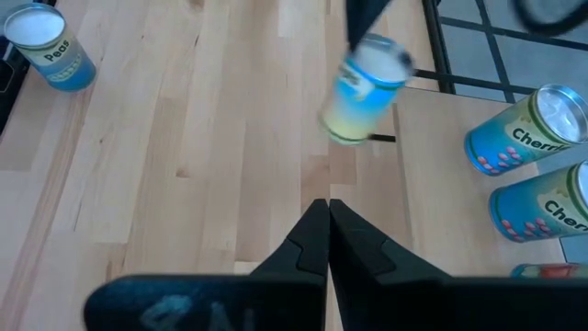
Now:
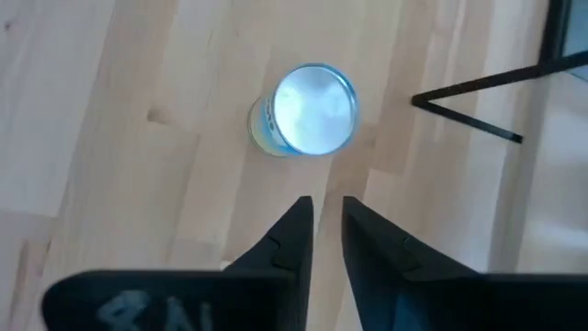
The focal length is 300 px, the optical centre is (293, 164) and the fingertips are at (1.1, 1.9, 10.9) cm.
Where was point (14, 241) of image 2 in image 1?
[103, 260]
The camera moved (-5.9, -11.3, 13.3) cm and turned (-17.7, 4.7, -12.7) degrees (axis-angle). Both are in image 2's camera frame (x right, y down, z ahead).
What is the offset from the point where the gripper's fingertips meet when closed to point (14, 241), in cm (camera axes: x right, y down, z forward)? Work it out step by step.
In image 1: (103, 260)
Lens distortion: small
With the camera's turn undone = (103, 260) rotated by (17.7, -4.7, 12.7) degrees = (66, 120)
Parallax in y = 120 − 241 = -121 px
Pixels from centre = 120 − 164 = -44 px
Depth = (focal length × move down − pixels from centre × move ahead) / parallax = (300 × (-11.3) − (-44) × 13.3) / (-121) = (-3390 − (-585.2)) / (-121) = -2804.8 / (-121) = 23.2 cm
Right of the camera ≈ -21.8 cm
Down from the camera ≈ 5.9 cm
Offset = (right, down, depth) − fingertips = (-21.8, 5.9, 23.2) − (1.1, 1.9, 10.9) = (-22.9, 4.0, 12.3) cm
Would the fingertips close on that exact spot? no
